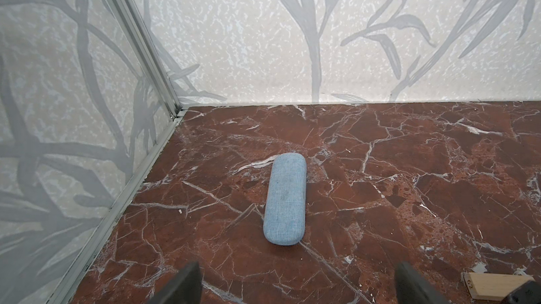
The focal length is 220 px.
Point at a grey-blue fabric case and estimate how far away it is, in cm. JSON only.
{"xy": [284, 215], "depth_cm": 32.6}
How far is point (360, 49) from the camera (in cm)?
52.1
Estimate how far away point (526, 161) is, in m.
0.420
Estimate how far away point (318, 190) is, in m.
0.395
